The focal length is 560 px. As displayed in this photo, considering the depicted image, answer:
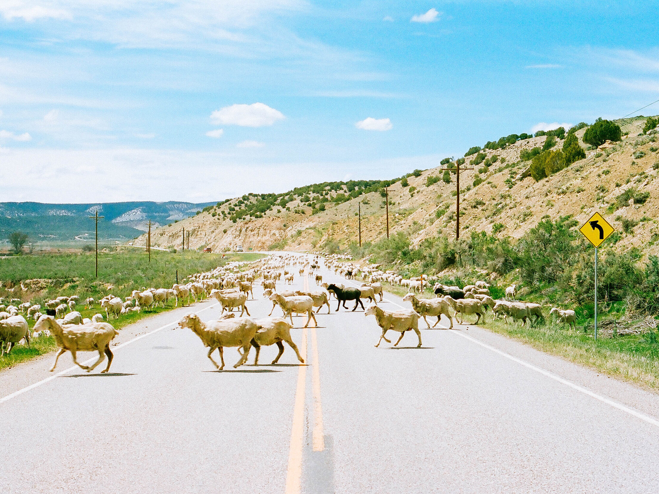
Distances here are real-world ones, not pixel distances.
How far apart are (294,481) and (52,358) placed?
9.27m

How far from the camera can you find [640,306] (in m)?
18.3

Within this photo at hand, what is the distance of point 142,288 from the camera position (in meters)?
36.2

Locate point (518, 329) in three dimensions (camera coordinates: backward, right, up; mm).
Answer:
(-16395, 5487, -2398)

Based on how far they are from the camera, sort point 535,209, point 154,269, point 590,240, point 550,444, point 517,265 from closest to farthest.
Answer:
point 550,444 < point 590,240 < point 517,265 < point 535,209 < point 154,269

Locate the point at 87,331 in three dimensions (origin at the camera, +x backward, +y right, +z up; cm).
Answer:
(-1000, -434, -151)

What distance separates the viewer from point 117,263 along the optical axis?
68.4 metres

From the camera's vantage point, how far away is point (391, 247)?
5523 cm

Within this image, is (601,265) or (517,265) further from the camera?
(517,265)

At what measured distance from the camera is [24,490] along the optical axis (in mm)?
4707

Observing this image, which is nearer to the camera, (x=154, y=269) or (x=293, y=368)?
(x=293, y=368)

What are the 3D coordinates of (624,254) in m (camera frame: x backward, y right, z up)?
(-23.40, 12.23, -0.31)

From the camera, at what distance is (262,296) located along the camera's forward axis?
2898cm

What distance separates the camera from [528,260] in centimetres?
2705

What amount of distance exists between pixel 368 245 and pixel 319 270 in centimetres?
2501

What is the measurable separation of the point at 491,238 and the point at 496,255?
564 cm

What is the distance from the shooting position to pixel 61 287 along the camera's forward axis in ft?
153

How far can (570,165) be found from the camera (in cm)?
5265

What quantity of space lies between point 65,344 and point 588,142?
65013 millimetres

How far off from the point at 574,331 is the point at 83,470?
1554 cm

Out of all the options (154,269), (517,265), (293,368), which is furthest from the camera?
(154,269)

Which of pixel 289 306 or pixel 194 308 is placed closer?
pixel 289 306

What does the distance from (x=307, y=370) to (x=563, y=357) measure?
566 cm
